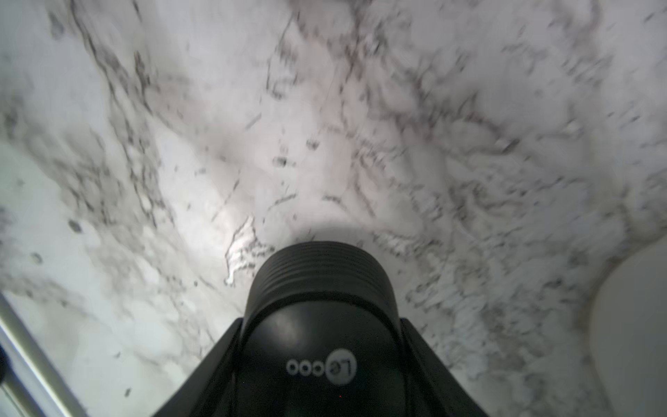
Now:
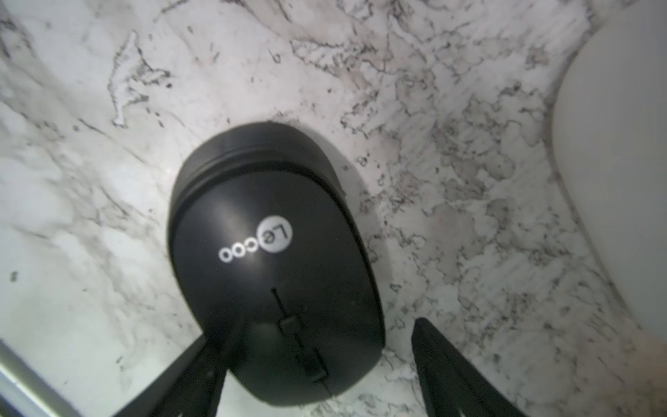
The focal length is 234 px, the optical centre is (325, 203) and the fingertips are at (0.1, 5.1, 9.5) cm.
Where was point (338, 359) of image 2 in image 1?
out of view
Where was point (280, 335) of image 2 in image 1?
out of view
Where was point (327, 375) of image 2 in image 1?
out of view
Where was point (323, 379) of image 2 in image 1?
out of view
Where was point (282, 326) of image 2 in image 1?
out of view
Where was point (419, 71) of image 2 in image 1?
[475, 263]
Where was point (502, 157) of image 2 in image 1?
[541, 338]
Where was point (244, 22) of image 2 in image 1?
[337, 215]
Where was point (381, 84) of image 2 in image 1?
[442, 271]
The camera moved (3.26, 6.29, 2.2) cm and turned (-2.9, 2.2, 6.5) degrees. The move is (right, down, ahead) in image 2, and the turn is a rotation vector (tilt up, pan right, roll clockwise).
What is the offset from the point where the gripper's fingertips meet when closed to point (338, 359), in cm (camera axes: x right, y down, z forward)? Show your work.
In image 1: out of view, so can't triangulate
Estimated depth ≈ 8.3 cm
Right of the camera ≈ 0.5 cm
Down from the camera ≈ 5.2 cm
From the fingertips = (right, down, depth) - fingertips = (0.5, 5.2, 8.3) - (0.1, 5.1, 9.5) = (0.4, 0.1, -1.2) cm
Is that point where the fingertips would close? yes
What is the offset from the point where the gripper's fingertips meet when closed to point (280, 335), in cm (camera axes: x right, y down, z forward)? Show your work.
In image 1: out of view, so can't triangulate
Estimated depth ≈ 7.7 cm
Right of the camera ≈ -1.5 cm
Down from the camera ≈ 4.1 cm
From the fingertips = (right, down, depth) - fingertips = (-1.5, 4.1, 7.7) - (0.1, 5.1, 9.5) = (-1.6, -1.0, -1.8) cm
Is that point where the fingertips would close? maybe
